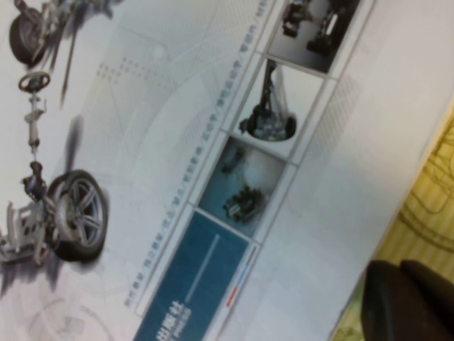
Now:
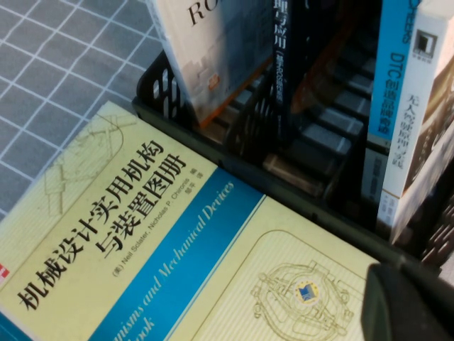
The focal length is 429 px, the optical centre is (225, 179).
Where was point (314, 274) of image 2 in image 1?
out of view
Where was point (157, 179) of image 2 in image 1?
out of view
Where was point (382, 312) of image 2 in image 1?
on the gripper
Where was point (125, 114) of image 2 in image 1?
out of view
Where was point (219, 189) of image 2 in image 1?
out of view
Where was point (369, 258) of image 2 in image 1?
out of view
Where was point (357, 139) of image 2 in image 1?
out of view
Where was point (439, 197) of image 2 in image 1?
out of view
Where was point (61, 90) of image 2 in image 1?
out of view
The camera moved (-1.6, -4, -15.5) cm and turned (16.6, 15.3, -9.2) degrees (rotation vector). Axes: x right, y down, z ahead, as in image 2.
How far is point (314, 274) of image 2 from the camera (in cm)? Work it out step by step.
Match in image 1: out of view, so can't triangulate
Depth ≈ 29.7 cm
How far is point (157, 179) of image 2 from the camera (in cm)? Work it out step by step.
Match in image 1: out of view, so can't triangulate
Depth ≈ 33.6 cm
